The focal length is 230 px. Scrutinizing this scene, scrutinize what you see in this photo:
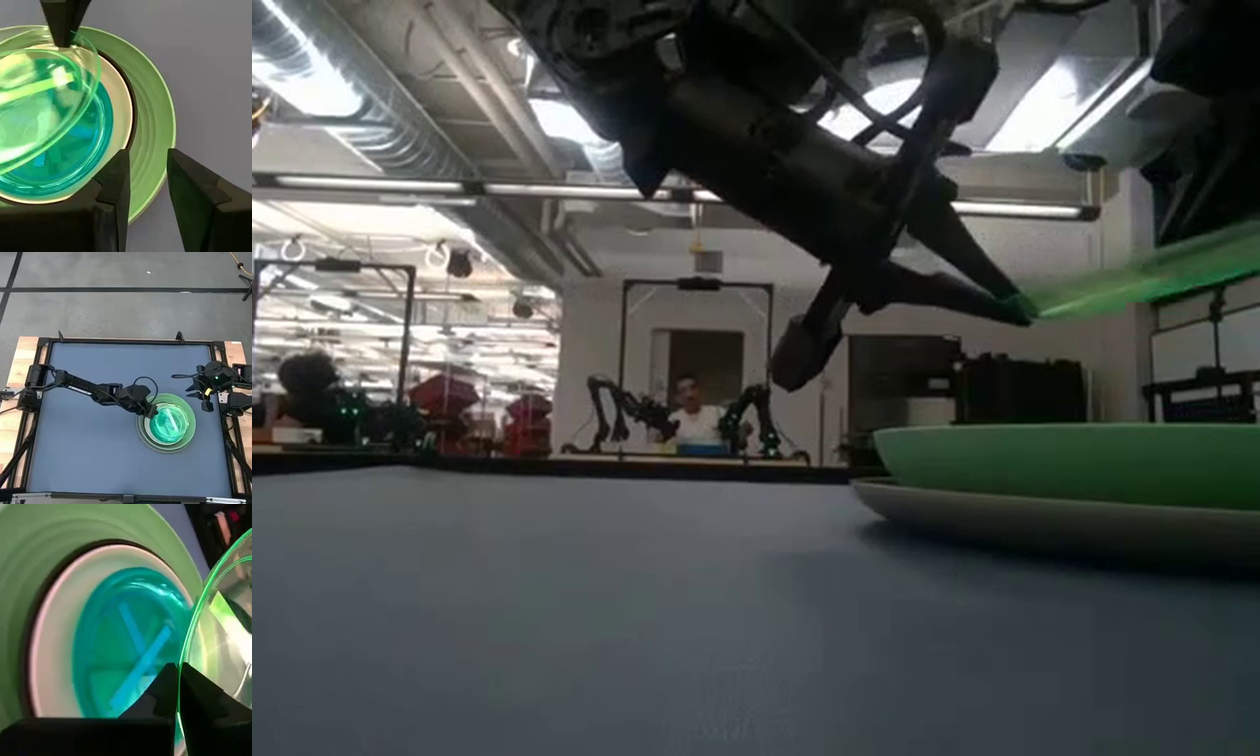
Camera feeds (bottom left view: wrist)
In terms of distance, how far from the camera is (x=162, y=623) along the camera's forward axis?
0.710 feet

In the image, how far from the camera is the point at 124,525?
0.649 feet

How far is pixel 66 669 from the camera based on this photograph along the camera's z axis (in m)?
0.144

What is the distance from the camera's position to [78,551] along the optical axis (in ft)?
0.511

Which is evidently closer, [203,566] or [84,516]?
[84,516]

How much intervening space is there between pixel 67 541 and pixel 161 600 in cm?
9.6

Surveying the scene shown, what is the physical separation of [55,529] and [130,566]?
0.059 metres

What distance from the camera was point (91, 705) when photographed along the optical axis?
15.5 cm

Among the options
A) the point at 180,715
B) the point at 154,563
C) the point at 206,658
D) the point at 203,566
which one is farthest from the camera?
the point at 203,566

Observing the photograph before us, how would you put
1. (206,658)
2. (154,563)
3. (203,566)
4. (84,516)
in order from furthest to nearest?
(203,566) > (154,563) > (84,516) > (206,658)

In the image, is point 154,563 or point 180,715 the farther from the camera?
point 154,563

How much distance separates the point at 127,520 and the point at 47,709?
16.0cm

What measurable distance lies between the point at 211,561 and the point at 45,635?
1.047 ft

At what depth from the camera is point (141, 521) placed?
20.6cm

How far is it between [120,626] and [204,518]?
0.874 ft

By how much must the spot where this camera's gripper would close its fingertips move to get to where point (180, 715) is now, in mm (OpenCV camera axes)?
(-2, 14, -19)

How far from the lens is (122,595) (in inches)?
7.26

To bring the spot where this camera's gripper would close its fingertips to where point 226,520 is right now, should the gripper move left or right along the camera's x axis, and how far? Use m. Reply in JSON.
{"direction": "right", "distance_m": 0.148}

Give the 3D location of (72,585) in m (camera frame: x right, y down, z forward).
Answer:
(-0.033, -0.028, 0.147)

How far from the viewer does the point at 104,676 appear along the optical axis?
6.61 inches

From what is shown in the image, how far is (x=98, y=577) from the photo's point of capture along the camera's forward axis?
163 mm

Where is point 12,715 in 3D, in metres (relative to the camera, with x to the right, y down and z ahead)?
(-0.057, 0.043, 0.121)

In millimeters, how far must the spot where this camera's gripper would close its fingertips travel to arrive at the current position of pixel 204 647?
43

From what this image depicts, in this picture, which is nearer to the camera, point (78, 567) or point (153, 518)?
point (78, 567)

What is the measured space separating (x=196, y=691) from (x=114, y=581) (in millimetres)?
122

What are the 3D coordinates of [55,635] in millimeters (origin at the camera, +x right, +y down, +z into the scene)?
(-41, 4, 138)

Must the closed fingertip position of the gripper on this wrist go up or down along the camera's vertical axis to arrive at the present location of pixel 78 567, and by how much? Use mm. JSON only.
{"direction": "up", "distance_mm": 60}
